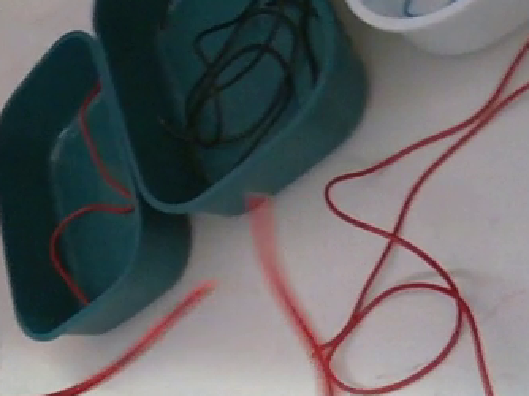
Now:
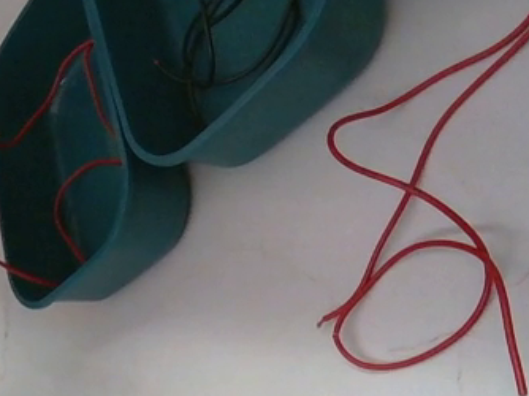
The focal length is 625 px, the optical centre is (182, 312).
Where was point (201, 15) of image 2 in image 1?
[205, 82]
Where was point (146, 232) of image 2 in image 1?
[152, 271]
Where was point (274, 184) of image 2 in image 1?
[270, 232]
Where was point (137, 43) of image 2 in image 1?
[144, 103]
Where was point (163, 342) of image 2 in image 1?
[162, 373]
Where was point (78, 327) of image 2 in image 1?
[75, 359]
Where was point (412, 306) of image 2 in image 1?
[395, 339]
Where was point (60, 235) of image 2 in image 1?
[61, 273]
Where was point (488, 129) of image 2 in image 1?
[457, 191]
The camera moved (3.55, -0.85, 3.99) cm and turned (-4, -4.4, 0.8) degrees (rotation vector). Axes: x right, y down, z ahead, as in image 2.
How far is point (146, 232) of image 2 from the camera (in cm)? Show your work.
Same point in image 1: (152, 271)
Lens distortion: small
With the camera's turn undone = (152, 271) rotated by (4, 4.4, -0.8) degrees = (199, 227)
Disparity in x = 199 - 146 = 53 px
Pixels from centre = 199 - 182 = 17 px
Depth = (focal length · move right - pixels from centre · move ahead) / disparity = (625 · 3.55 - 17 · 3.99) / 53 = (2218.75 - 67.83) / 53 = 2150.92 / 53 = 40.6 cm
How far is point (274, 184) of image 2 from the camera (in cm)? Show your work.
Same point in image 1: (270, 232)
Lens distortion: small
With the camera's turn undone = (270, 232) rotated by (4, 4.4, -0.8) degrees = (319, 184)
Disparity in x = 319 - 274 = 45 px
Pixels from centre = 319 - 182 = 137 px
Depth = (focal length · move right - pixels from centre · move ahead) / disparity = (625 · 3.55 - 137 · 3.99) / 45 = (2218.75 - 546.63) / 45 = 1672.12 / 45 = 37.2 cm
